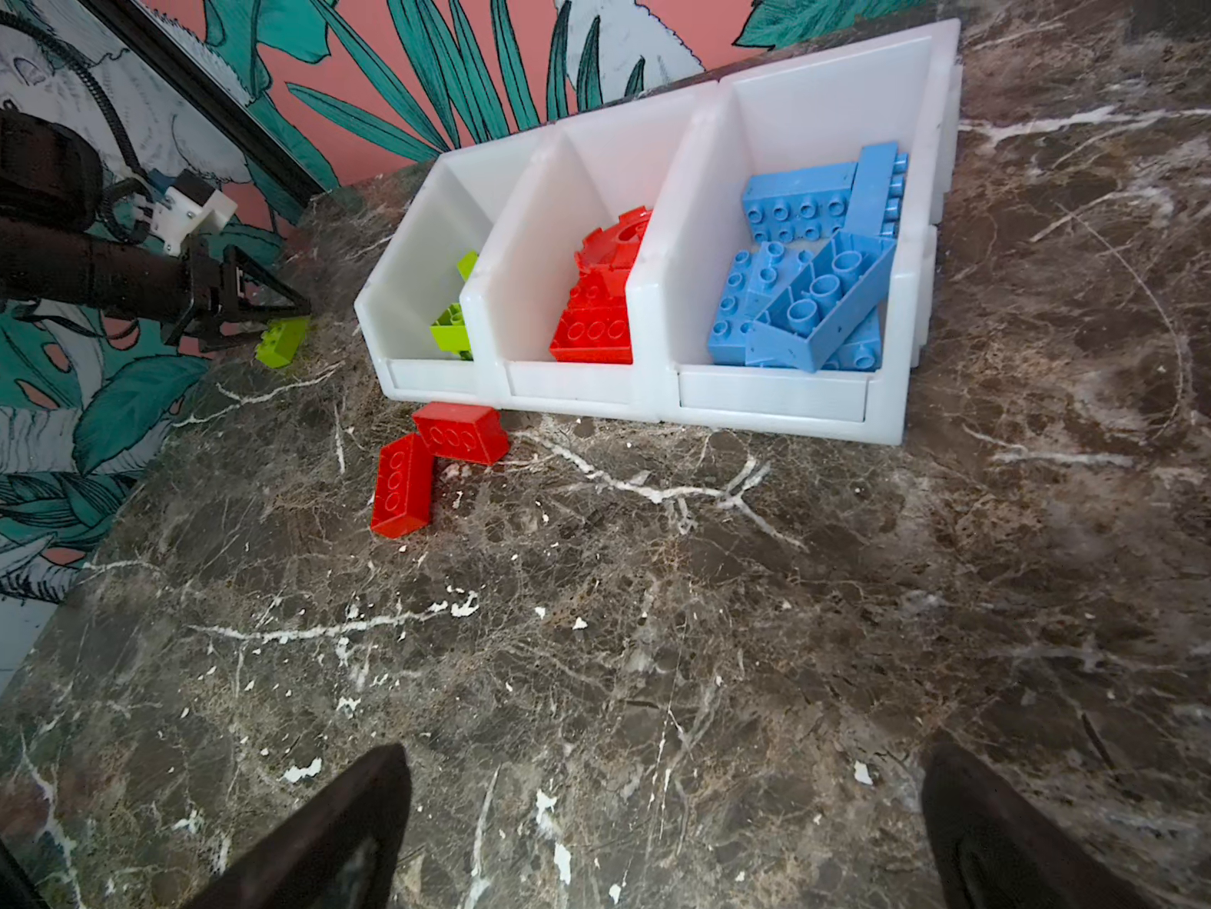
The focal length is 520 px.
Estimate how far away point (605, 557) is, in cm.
29.0
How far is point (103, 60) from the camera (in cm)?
58.4
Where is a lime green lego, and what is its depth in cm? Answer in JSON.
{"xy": [286, 331], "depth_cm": 55.4}
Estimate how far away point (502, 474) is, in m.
0.350
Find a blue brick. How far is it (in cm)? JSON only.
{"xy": [793, 203], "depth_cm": 30.0}
